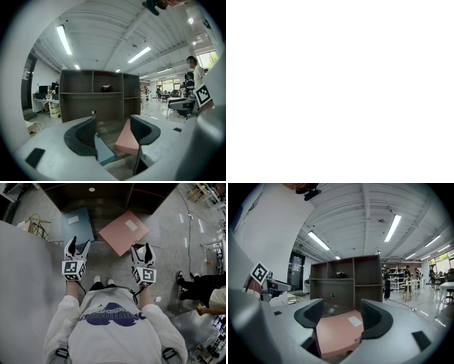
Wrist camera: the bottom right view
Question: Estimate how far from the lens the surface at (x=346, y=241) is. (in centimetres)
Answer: Roughly 246.7 centimetres.

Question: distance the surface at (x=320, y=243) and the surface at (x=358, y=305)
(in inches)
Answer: Roughly 92.7 inches.

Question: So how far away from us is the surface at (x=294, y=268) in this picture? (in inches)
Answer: Roughly 108.3 inches.

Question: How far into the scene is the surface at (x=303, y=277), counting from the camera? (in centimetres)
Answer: Roughly 319.3 centimetres.

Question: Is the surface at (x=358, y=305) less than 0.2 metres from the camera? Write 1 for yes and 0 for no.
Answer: 0

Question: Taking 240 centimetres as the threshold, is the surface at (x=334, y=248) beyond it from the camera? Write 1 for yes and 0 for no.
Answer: 1

